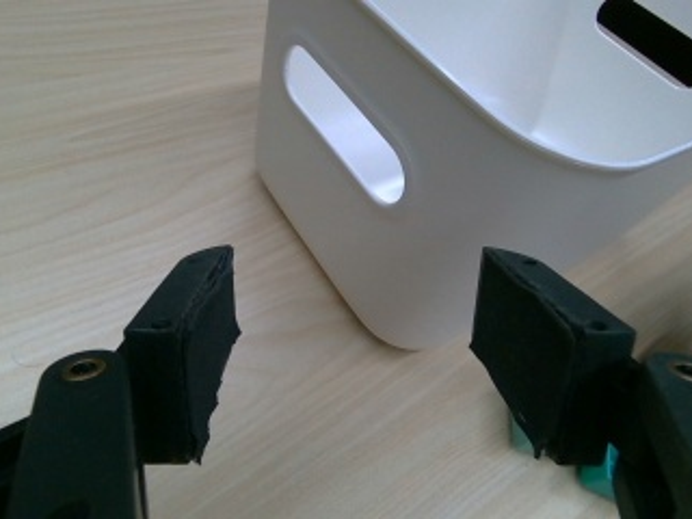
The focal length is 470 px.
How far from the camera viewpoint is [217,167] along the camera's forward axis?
29.1cm

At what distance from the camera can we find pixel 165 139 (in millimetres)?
294

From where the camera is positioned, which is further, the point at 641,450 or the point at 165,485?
the point at 165,485

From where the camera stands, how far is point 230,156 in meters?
0.299

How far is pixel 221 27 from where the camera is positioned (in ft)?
1.247

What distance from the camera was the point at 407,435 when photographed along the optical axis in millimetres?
226

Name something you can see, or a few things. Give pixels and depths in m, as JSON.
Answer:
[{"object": "white bin", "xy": [463, 195], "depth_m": 0.152}]

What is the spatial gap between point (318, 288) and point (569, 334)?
0.192 metres

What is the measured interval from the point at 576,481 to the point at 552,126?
0.262m

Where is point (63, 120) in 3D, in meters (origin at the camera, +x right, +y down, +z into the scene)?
(-0.178, -0.088, 0.282)

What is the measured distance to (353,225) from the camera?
20.9cm

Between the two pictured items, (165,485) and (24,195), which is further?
(24,195)

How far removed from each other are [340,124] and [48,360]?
0.743 ft

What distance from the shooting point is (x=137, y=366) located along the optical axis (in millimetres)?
68

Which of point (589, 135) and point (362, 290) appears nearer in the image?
point (362, 290)

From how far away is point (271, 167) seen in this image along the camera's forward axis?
26.0 cm

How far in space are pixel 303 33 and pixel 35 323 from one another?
0.582ft

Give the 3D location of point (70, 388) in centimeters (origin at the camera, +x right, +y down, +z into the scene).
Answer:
(-3.7, 1.7, 6.0)
